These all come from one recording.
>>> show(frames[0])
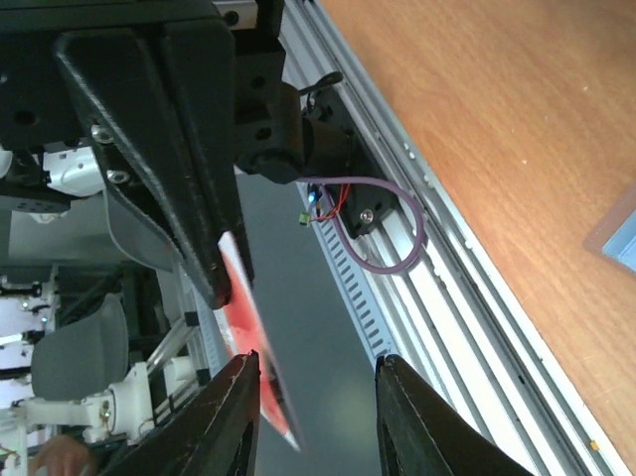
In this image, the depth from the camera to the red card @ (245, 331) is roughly 4 in.
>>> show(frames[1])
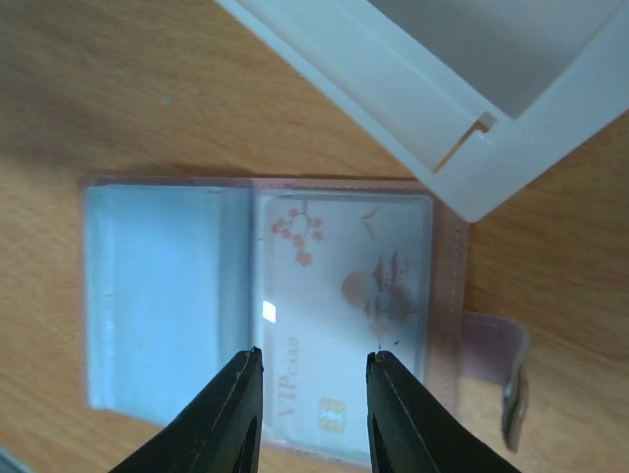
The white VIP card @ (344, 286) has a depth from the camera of 5 in.
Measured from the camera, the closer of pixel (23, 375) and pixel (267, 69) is pixel (267, 69).
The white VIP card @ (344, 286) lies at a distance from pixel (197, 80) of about 4 in.
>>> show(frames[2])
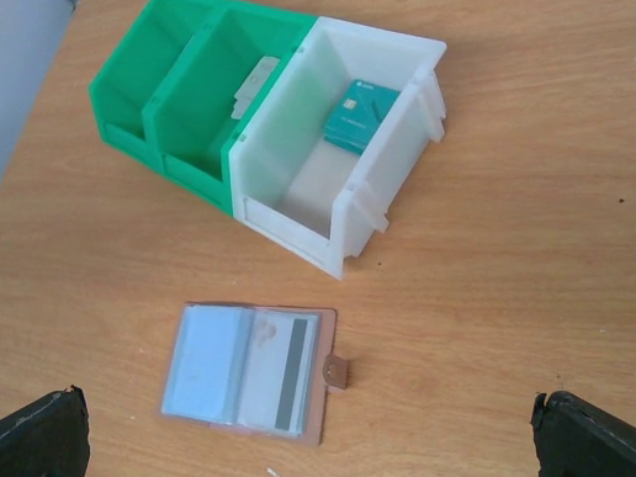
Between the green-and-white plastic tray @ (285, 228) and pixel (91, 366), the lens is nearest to the green-and-white plastic tray @ (285, 228).
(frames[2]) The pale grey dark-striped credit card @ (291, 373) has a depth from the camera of 15 in.
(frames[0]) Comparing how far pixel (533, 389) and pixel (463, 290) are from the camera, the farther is pixel (463, 290).
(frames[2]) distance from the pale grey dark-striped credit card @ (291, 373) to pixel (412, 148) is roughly 8 in
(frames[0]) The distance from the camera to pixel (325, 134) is 16 in.
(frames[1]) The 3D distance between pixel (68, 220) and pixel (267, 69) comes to 5 in.
